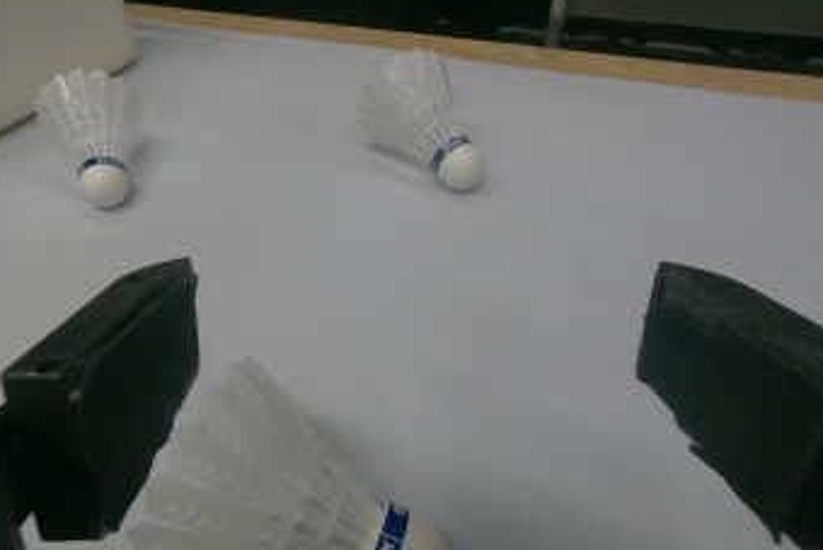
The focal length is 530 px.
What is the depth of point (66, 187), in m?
0.334
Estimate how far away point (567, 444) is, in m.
0.189
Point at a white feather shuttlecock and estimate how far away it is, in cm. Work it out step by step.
Pixel: (405, 102)
Endpoints: (378, 144), (455, 112)
Size in the image = √((455 − 378)² + (144 − 112)²) = 83 px
True size ≈ 4.9 cm
Depth = focal length × true size ÷ size in the image = 530 × 4.9 ÷ 83 = 31.3 cm
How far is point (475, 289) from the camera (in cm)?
24.8
